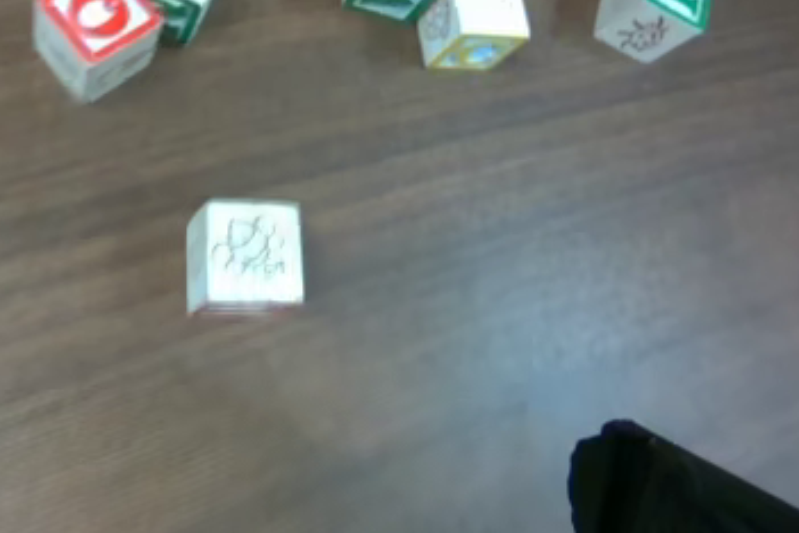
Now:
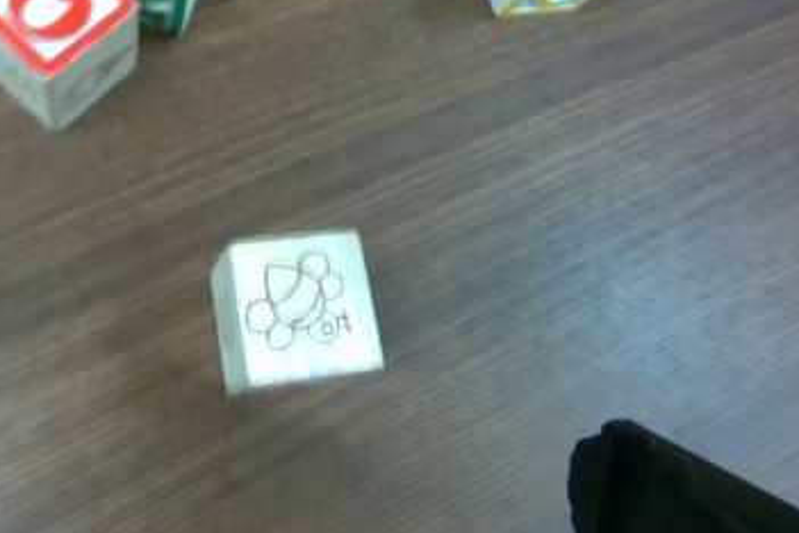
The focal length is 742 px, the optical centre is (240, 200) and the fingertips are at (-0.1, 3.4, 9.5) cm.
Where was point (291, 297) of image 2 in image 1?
[245, 245]
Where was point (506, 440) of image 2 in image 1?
[387, 376]
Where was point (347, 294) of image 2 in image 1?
[285, 248]
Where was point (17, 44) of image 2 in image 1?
[72, 37]
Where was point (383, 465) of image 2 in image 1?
[296, 380]
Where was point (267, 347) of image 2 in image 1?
[224, 275]
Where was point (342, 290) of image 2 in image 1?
[282, 245]
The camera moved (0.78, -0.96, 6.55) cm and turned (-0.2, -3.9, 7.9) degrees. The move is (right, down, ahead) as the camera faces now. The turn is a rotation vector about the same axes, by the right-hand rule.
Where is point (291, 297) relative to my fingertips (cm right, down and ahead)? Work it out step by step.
Match in image 1: (245, 245)
Lens distortion: small
Corrected for the turn = (245, 245) rotated by (0.2, 3.9, -7.9) degrees = (301, 238)
Disparity in y = 238 − 297 = -59 px
Pixels from centre = 238 − 200 = 38 px
Depth = (focal length × move down − pixels from centre × move ahead) ÷ disparity = (742 × (-0.96) − 38 × 6.55) ÷ (-59) = (-712.32 − 248.9) ÷ (-59) = -961.22 ÷ (-59) = 16.3 cm
Right of the camera = (x − centre x) × depth ÷ focal length = (291 − 240) × 16.3 ÷ 742 = 1.1 cm
Down from the camera = (y − centre y) × depth ÷ focal length = (297 − 200) × 16.3 ÷ 742 = 2.1 cm
Offset = (right, down, depth) − fingertips = (1.1, 2.1, 16.3) − (-0.1, 3.4, 9.5) = (1.2, -1.3, 6.8) cm
Between the fingers? no
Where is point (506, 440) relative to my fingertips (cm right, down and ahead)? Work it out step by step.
Match in image 1: (387, 376)
Lens distortion: small
Corrected for the turn = (387, 376) rotated by (0.2, 3.9, -7.9) degrees = (463, 351)
Disparity in y = 351 − 440 = -89 px
Pixels from centre = 351 − 200 = 151 px
Depth = (focal length × move down − pixels from centre × move ahead) ÷ disparity = (742 × (-0.96) − 151 × 6.55) ÷ (-89) = (-712.32 − 989.05) ÷ (-89) = -1701.37 ÷ (-89) = 19.1 cm
Right of the camera = (x − centre x) × depth ÷ focal length = (506 − 240) × 19.1 ÷ 742 = 6.8 cm
Down from the camera = (y − centre y) × depth ÷ focal length = (440 − 200) × 19.1 ÷ 742 = 6.2 cm
Offset = (right, down, depth) − fingertips = (6.8, 6.2, 19.1) − (-0.1, 3.4, 9.5) = (6.9, 2.8, 9.6) cm
Between the fingers? no
